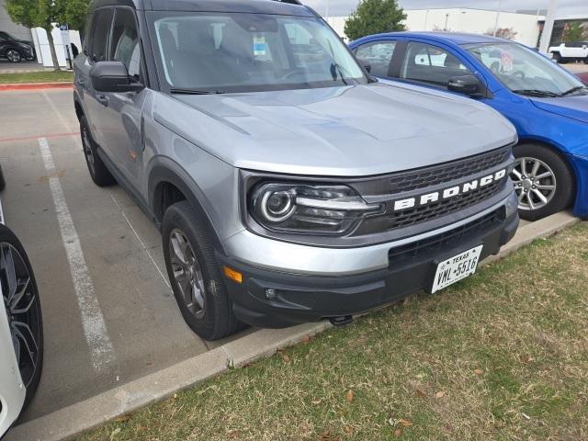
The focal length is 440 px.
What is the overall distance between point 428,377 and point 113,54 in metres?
3.22

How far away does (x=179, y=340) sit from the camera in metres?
2.65

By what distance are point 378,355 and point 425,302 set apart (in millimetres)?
635

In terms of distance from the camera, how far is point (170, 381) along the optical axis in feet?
7.22

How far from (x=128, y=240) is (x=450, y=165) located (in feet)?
9.34

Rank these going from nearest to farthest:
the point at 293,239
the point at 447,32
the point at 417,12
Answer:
the point at 293,239
the point at 447,32
the point at 417,12

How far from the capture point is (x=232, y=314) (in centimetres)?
229

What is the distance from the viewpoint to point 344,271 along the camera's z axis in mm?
1877

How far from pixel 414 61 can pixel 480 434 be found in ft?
13.7

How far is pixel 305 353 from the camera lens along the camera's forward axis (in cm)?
245

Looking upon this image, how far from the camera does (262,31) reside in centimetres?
310

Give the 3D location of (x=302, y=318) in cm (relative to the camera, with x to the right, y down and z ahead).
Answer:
(4, 44, 199)

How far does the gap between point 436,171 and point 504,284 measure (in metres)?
1.52

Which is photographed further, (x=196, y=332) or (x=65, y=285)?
(x=65, y=285)

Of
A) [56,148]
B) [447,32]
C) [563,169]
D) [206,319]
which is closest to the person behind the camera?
[206,319]

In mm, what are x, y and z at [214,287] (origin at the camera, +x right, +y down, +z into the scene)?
(-390, 327, 2164)

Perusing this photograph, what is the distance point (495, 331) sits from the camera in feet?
8.77

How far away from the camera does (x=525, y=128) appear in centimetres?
411

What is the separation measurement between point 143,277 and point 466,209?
90.4 inches

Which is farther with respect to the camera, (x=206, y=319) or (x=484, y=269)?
(x=484, y=269)

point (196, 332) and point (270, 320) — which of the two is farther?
point (196, 332)

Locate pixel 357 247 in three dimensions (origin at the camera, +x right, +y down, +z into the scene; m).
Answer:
(0.27, 0.12, 1.89)

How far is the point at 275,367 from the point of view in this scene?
7.71ft
